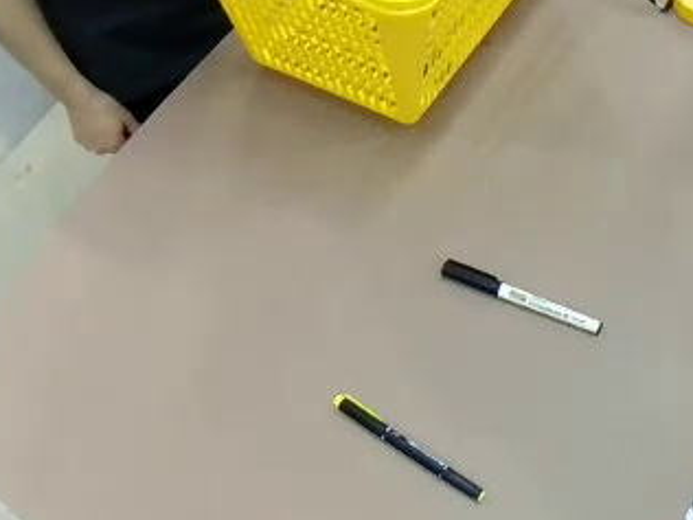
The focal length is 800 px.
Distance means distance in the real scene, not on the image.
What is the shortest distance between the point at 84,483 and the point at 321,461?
19.5 cm

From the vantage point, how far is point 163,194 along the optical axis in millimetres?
722

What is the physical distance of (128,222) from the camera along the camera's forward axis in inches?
28.01

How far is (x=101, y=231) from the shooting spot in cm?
71.2

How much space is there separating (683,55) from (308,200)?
40.4cm

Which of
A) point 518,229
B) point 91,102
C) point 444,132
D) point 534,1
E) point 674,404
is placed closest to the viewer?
point 674,404

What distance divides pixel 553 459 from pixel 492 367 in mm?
87

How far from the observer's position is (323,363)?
2.041 ft

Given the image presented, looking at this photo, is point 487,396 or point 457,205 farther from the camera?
point 457,205

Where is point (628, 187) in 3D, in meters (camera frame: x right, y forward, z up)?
(0.246, 0.667, 0.066)

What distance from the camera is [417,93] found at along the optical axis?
2.208 ft

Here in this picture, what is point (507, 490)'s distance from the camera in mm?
554

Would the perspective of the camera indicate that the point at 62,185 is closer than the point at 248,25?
No

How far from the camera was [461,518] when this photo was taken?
0.548 m

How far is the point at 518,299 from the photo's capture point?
62.2 cm

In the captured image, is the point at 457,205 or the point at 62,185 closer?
the point at 457,205

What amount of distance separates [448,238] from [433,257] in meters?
0.023

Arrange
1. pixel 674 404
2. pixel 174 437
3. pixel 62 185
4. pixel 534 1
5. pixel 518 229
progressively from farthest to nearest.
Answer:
pixel 62 185
pixel 534 1
pixel 518 229
pixel 174 437
pixel 674 404

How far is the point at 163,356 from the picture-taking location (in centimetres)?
64.2

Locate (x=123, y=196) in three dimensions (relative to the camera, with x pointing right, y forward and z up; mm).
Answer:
(-209, 727, 60)

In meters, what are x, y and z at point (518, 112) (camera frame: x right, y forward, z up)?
(0.157, 0.719, 0.138)

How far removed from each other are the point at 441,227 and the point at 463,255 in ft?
0.108

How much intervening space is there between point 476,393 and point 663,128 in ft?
1.038
